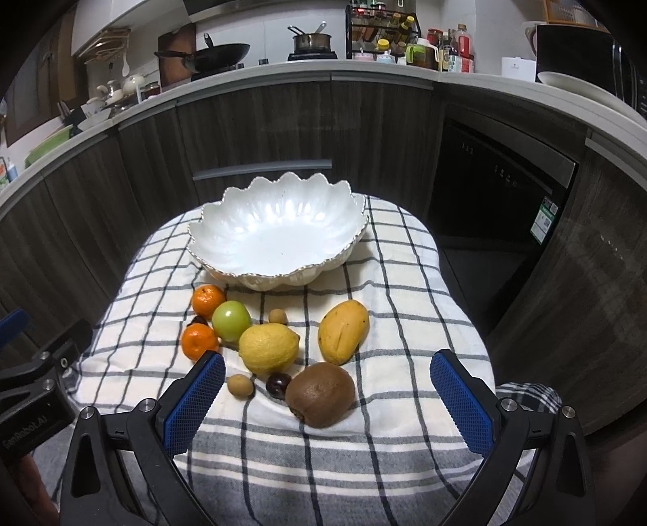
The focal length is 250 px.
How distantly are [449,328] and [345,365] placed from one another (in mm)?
144

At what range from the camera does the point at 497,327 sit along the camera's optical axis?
19.69 inches

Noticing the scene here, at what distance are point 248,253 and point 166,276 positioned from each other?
0.516ft

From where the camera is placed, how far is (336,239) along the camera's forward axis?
409mm

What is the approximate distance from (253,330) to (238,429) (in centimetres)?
10.6

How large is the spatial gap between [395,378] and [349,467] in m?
0.108

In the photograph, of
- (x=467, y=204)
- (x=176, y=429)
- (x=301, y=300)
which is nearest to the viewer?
(x=176, y=429)

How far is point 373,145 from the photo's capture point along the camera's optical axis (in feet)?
2.674

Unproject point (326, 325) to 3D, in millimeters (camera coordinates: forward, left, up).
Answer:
(271, 1, -51)

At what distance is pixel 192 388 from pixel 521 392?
0.319 meters

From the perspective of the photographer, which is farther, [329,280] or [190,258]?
[190,258]

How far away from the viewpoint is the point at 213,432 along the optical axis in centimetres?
20.3

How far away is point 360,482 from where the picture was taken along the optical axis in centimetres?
17.1

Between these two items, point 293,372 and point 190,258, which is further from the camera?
point 190,258

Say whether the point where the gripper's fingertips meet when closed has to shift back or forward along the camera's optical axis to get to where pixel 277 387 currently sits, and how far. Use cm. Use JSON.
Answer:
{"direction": "forward", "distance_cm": 9.9}

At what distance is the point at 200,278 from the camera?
362 mm

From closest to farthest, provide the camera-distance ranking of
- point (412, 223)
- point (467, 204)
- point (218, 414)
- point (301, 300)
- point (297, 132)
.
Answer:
point (218, 414) < point (301, 300) < point (412, 223) < point (467, 204) < point (297, 132)

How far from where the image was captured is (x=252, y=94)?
26.51 inches

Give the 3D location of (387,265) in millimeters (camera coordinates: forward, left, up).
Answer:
(380, -93, 21)

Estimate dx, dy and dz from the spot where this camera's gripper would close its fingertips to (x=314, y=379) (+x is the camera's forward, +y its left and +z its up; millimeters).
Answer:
(78, 12, -52)

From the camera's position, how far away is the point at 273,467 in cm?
18.3

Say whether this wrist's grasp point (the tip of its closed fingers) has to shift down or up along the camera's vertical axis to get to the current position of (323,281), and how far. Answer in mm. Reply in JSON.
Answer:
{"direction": "up", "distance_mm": 34}

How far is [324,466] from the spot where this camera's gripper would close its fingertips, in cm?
14.9

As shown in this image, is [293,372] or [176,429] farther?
[293,372]

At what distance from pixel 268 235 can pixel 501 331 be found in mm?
560

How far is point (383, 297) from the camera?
33.3 cm

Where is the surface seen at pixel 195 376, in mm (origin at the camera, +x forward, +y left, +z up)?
(84, 52, -38)
